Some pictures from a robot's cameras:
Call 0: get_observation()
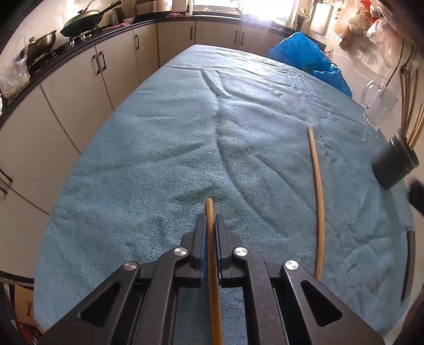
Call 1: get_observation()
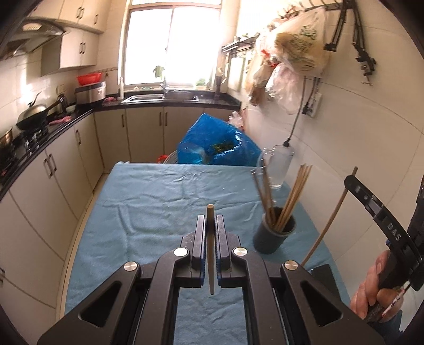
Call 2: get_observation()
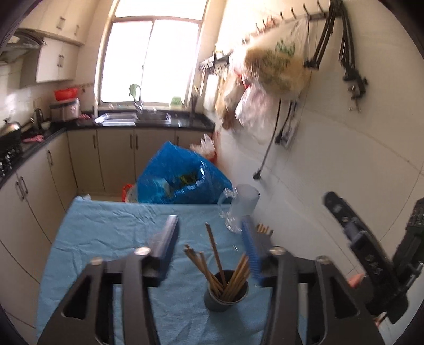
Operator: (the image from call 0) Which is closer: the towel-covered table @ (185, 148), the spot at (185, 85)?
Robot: towel-covered table @ (185, 148)
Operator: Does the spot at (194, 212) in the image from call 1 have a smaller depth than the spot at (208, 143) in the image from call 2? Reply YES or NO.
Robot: YES
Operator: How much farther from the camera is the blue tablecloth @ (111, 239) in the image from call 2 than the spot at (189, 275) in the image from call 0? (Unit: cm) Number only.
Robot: 33.6
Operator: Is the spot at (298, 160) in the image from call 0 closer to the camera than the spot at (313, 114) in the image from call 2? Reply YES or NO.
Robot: YES
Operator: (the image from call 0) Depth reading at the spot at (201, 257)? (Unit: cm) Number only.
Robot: 7.9
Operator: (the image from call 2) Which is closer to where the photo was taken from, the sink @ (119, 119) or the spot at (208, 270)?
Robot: spot at (208, 270)
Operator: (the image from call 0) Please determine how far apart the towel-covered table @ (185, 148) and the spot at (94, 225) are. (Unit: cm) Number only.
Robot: 11.8
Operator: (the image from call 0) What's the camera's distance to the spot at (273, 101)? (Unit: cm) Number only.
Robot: 23.8
